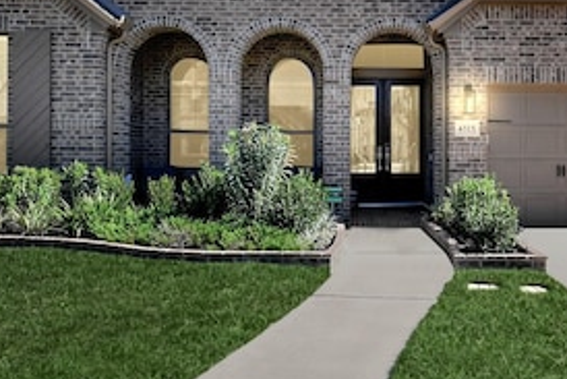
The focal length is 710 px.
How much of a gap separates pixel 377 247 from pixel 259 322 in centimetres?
457

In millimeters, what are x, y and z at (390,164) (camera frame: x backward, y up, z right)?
(-15733, 563, 2398)

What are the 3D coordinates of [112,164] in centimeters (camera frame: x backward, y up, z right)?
(-1421, 50, -324)

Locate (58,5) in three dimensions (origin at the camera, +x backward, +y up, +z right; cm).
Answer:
(-1351, 340, -408)

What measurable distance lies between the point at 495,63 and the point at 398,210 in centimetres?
413

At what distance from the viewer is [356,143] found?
51.7ft

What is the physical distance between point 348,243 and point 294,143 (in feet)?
13.6

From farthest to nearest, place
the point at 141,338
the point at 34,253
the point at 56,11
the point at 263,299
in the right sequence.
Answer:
1. the point at 56,11
2. the point at 34,253
3. the point at 263,299
4. the point at 141,338

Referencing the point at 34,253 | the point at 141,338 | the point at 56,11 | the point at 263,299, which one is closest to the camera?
the point at 141,338

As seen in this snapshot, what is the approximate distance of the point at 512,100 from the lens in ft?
43.5

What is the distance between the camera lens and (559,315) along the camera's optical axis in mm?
6586

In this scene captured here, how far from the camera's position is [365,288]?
26.3 ft

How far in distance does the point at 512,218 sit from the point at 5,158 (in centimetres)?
944

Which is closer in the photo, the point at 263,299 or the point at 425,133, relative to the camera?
the point at 263,299

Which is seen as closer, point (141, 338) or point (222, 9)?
point (141, 338)

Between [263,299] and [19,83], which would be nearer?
[263,299]

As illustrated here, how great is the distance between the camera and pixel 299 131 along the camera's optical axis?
1504 centimetres

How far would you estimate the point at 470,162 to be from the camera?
13.1m

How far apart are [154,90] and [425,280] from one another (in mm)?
8875

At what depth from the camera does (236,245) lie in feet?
31.0

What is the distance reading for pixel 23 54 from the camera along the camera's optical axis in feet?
44.7

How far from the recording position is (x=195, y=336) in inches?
246

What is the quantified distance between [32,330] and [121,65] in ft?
28.4
